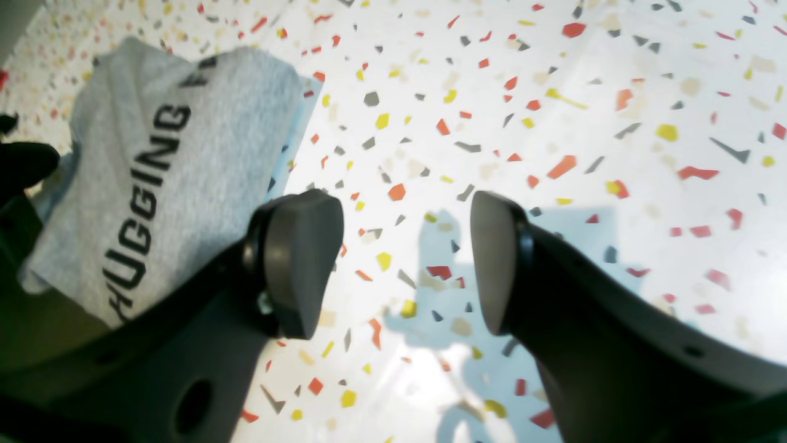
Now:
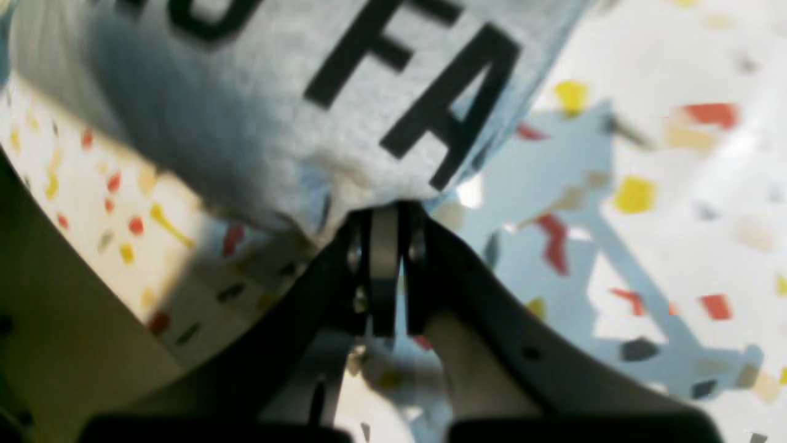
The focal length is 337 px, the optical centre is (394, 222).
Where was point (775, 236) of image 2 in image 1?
[437, 303]
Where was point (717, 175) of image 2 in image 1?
[414, 276]
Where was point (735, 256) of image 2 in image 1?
[422, 313]
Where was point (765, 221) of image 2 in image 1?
[433, 296]
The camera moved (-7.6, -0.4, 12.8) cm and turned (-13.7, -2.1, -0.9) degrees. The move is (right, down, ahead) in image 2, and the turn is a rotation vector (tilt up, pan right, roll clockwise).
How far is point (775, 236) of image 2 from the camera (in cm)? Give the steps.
In image 1: (437, 303)
Lens distortion: too large to triangulate
Depth ~ 9.7 cm
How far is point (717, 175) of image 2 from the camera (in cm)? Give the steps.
In image 1: (414, 276)
Lens distortion: small
With the camera's turn undone = (414, 276) rotated by (13.7, 2.1, 0.9) degrees = (426, 195)
Parallax in x = 426 - 717 = -291 px
Pixels from centre = 426 - 394 = 32 px
Depth = (focal length * move right - pixels from centre * move ahead) / parallax = (337 * (-7.6) - 32 * 12.8) / (-291) = (-2561.2 - 409.6) / (-291) = -2970.8 / (-291) = 10.2 cm
